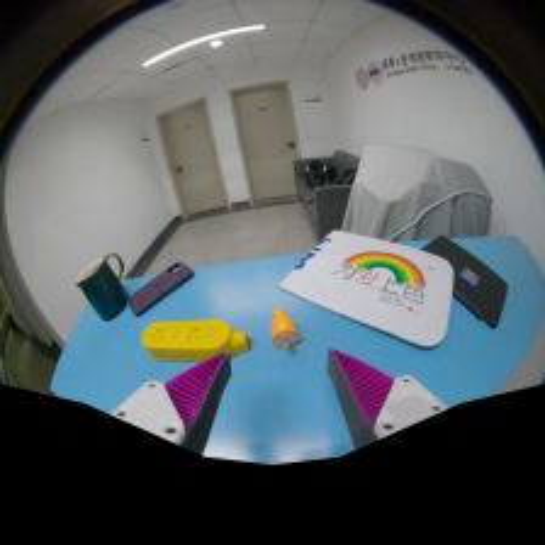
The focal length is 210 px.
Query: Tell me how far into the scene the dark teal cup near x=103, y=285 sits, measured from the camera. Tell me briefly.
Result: 342 mm from the camera.
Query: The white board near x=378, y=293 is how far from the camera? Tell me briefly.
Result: 312 mm, roughly.
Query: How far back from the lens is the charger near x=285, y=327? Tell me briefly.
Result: 258 mm, roughly.
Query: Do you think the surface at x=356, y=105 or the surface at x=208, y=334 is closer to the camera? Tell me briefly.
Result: Closer: the surface at x=208, y=334
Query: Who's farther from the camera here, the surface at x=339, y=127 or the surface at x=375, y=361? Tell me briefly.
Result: Farther: the surface at x=339, y=127
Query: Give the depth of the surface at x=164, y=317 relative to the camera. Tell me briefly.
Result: About 358 mm.
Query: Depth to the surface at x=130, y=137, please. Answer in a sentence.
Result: The surface at x=130, y=137 sits about 2021 mm away.
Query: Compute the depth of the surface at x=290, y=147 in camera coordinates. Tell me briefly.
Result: Estimated at 2976 mm.
